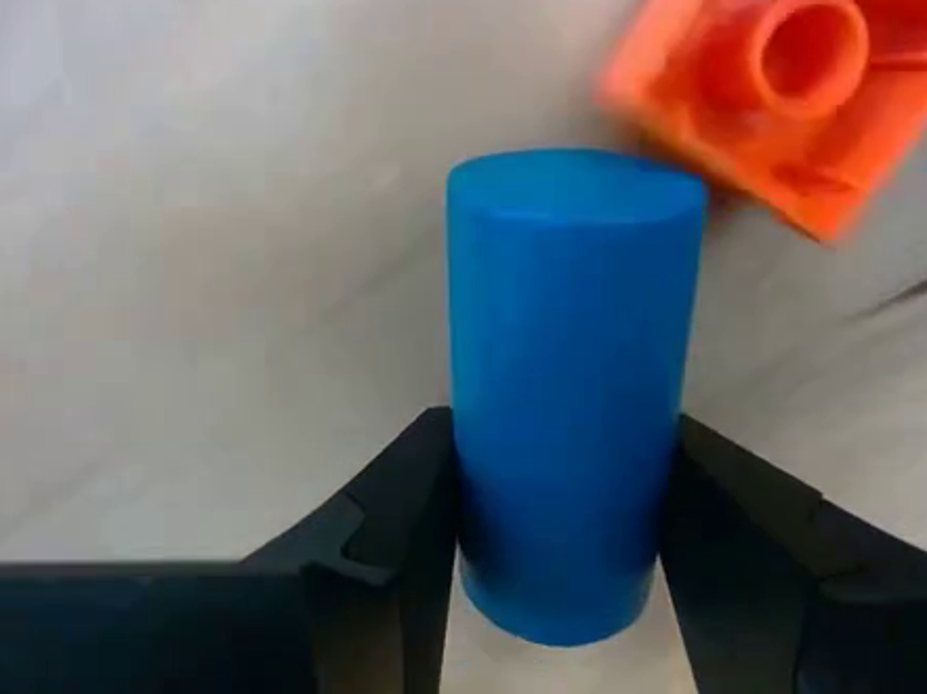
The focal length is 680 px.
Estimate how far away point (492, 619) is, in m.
0.09
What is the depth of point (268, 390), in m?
0.11
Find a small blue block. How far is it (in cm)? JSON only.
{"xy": [572, 358], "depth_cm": 7.4}
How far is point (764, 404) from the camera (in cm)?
11.9
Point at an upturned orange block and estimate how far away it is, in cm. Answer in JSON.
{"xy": [804, 64], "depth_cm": 7.9}
